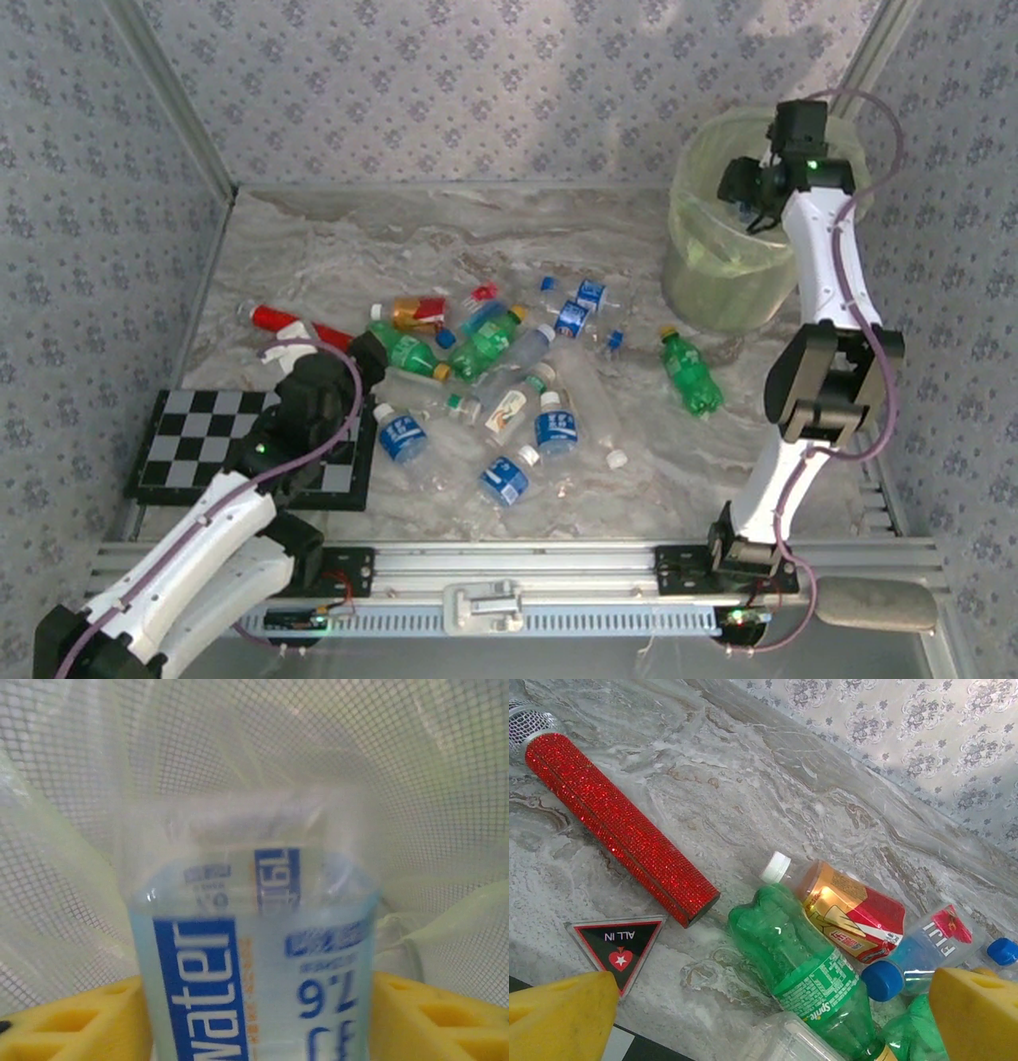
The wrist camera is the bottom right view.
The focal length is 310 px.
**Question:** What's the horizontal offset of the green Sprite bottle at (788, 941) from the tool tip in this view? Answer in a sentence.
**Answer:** My estimate is 1.3 cm right.

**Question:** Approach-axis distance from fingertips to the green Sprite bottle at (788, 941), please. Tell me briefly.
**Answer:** About 11.1 cm, forward only.

